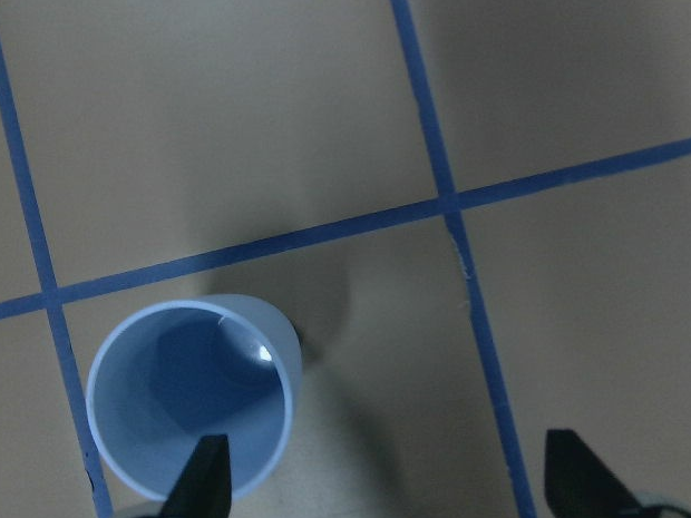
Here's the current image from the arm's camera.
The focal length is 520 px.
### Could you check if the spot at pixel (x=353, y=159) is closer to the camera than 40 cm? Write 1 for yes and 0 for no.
1

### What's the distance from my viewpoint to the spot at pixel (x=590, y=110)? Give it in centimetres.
It's roughly 28.2 cm from the lens.

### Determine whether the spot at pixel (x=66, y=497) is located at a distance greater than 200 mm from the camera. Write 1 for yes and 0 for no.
1

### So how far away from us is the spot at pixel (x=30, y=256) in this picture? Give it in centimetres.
Around 29.6 cm.

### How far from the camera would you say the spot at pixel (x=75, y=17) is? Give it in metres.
It's 0.290 m away.

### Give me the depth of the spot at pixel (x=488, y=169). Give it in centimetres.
Around 28.5 cm.

